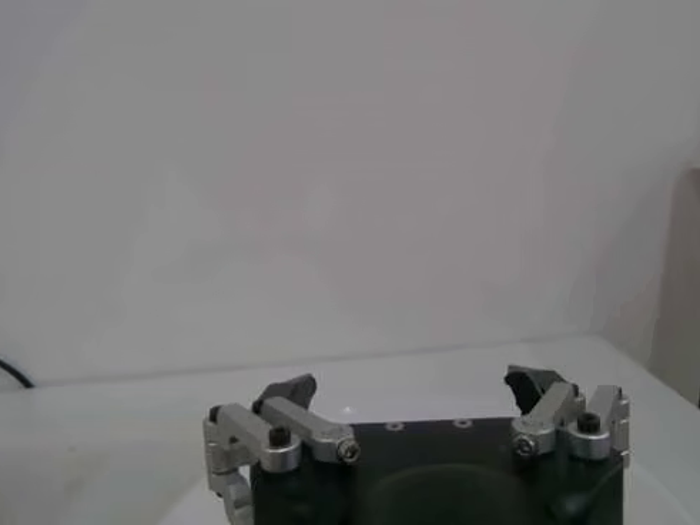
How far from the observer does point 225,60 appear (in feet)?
1.723

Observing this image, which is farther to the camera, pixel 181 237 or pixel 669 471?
pixel 181 237

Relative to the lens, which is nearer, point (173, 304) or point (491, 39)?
point (491, 39)

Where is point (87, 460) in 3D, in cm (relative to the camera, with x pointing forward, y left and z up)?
(43.6, 23.5, -17.8)

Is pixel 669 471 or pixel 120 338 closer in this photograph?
pixel 669 471

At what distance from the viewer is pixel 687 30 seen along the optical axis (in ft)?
1.617

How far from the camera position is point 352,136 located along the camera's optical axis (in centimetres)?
53.8

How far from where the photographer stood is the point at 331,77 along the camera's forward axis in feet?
1.718

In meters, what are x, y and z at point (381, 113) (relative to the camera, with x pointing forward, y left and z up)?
(0.530, -0.036, 0.167)

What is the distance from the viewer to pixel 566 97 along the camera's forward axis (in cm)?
51.6

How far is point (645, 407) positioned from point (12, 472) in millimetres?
567

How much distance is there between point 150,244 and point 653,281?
620mm

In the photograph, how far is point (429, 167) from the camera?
21.34 inches

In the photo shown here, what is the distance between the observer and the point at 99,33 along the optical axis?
20.68 inches

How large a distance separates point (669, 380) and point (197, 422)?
584mm

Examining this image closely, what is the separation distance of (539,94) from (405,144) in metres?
0.161

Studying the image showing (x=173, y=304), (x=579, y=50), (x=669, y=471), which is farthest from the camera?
(x=173, y=304)

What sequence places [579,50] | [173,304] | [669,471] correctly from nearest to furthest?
[669,471]
[579,50]
[173,304]

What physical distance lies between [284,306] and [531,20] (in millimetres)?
431

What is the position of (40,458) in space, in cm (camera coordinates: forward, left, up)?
(44.6, 28.2, -17.9)

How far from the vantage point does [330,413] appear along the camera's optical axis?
1.529ft

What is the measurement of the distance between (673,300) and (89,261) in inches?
28.43

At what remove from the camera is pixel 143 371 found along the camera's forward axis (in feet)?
2.015
